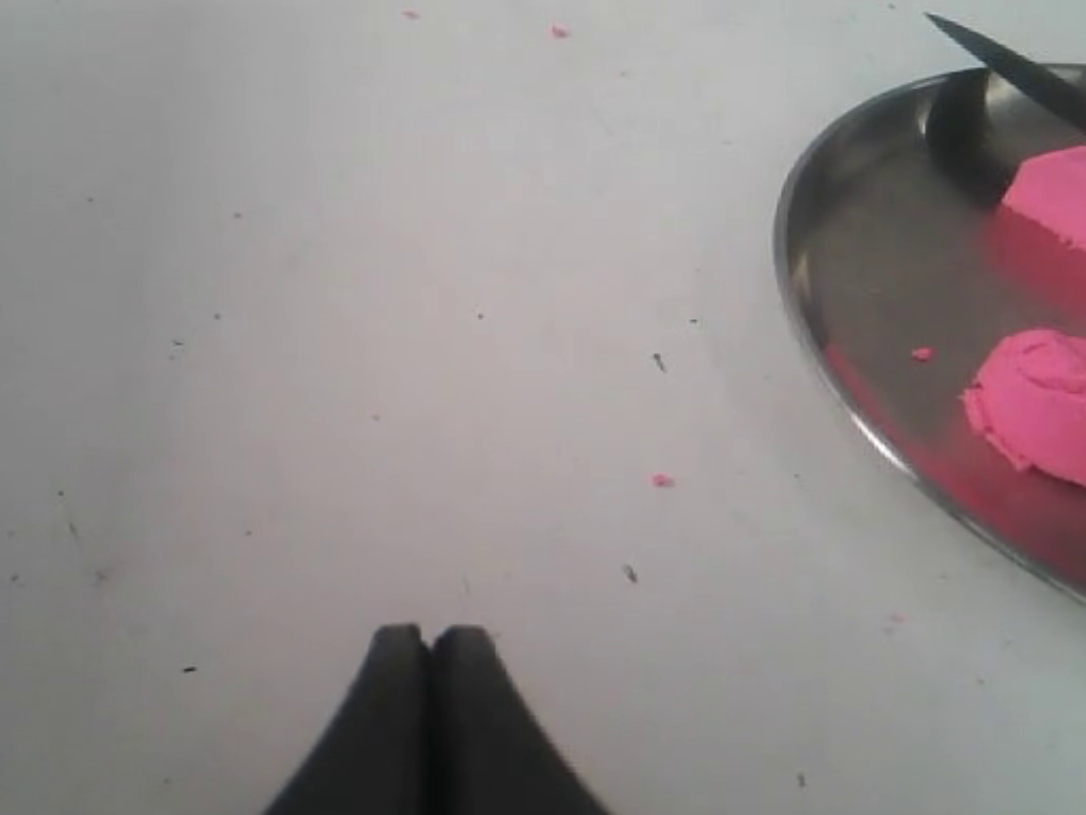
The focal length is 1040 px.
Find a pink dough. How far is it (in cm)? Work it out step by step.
Location: (1029, 399)
Endpoints: (1030, 331), (1030, 466)
Apparent size = 466 − 331 = 135 px
Physical size ≈ 3.6 cm
Distance from the camera = focal length × physical size / apparent size = 1040 × 3.6 / 135 = 27.7 cm
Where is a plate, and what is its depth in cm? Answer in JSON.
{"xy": [898, 255], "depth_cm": 33.4}
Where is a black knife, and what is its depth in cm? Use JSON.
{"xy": [1059, 96], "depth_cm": 38.4}
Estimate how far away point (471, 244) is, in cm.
33.8
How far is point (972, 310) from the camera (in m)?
0.32
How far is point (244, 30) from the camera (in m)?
0.43
